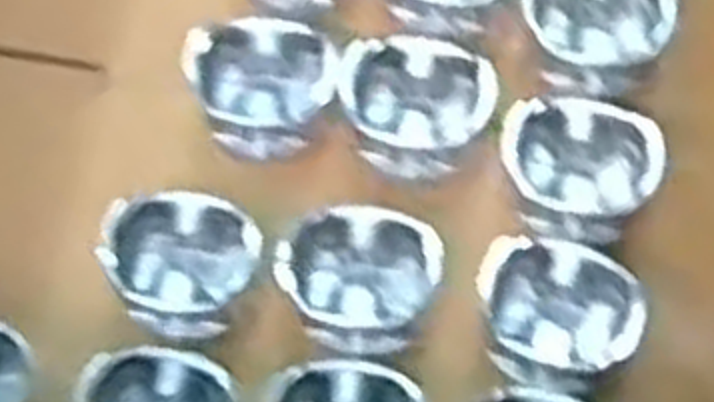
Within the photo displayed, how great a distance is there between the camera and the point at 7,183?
0.811 m

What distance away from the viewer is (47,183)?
812 millimetres

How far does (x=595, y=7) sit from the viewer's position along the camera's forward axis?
78.9cm

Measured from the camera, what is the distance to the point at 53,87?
82.3 centimetres

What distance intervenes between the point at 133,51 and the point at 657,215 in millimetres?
306

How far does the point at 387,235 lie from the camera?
731mm

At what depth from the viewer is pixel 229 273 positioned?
0.751 m

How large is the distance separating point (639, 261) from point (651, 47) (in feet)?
0.374

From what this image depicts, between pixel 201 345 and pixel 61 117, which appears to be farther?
pixel 61 117

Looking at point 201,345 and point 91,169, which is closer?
point 201,345

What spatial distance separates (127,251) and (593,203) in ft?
0.782

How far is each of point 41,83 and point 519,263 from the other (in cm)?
29.3

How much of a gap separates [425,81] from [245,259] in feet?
0.436

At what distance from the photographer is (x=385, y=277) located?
74.1 centimetres

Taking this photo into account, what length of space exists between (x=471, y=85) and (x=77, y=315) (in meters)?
0.241

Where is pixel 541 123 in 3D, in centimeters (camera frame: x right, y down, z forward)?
(9.5, -4.0, 75.8)

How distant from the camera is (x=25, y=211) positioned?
0.807 meters

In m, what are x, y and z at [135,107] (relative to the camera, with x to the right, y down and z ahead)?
(-0.125, -0.053, 0.821)

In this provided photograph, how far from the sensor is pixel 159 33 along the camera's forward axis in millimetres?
839

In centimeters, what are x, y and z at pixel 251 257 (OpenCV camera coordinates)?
(-5.4, 2.8, 74.5)
